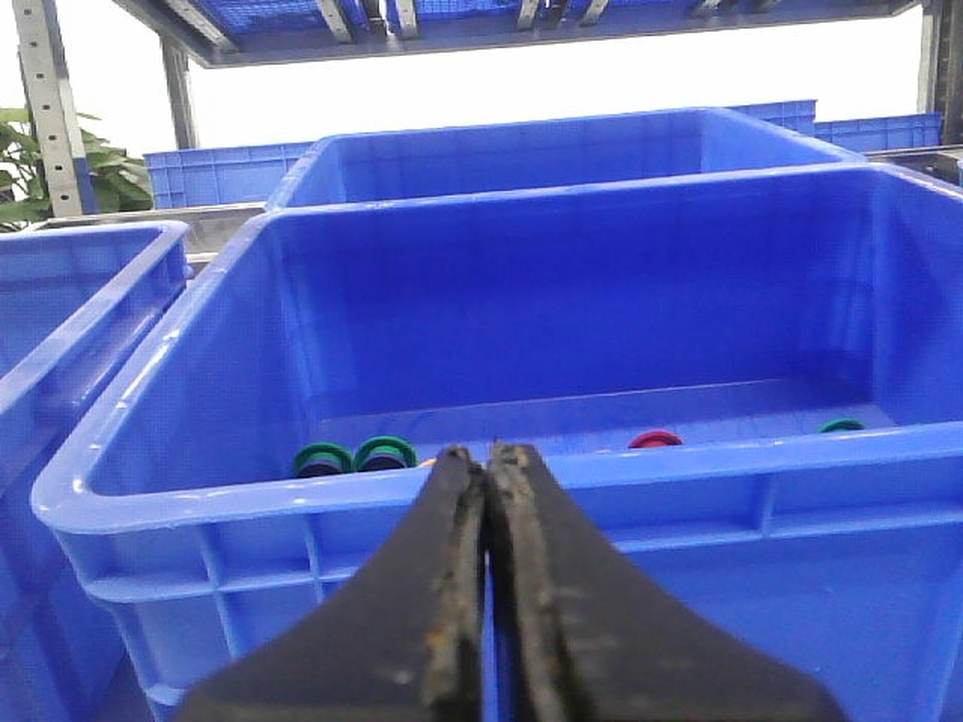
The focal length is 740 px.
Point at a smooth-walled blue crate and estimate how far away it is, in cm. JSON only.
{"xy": [413, 164], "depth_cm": 77.4}
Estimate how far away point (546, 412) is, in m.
0.538
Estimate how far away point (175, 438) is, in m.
0.292
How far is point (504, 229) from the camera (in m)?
0.494
